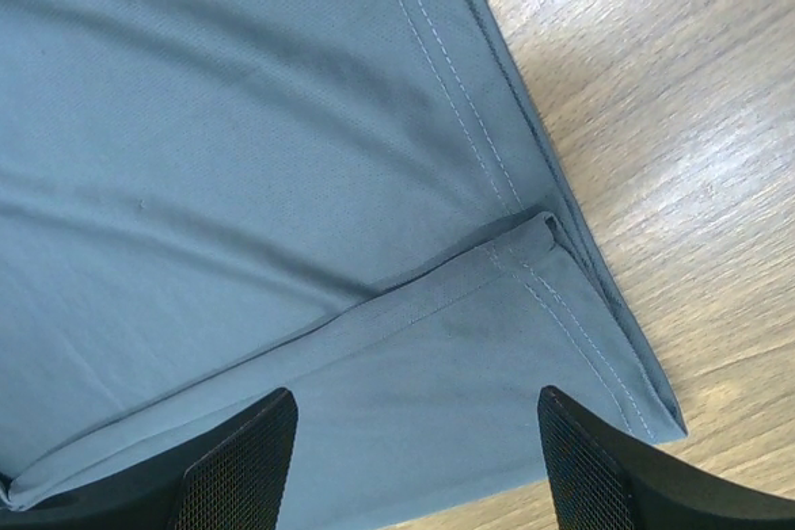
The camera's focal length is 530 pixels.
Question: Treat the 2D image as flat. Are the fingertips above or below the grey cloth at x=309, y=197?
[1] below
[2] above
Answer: [1] below

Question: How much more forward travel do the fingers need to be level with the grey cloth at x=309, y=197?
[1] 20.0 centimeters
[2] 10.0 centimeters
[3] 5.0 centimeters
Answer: [2] 10.0 centimeters

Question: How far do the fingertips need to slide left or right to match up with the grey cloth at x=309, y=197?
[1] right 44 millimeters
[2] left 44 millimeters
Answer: [2] left 44 millimeters

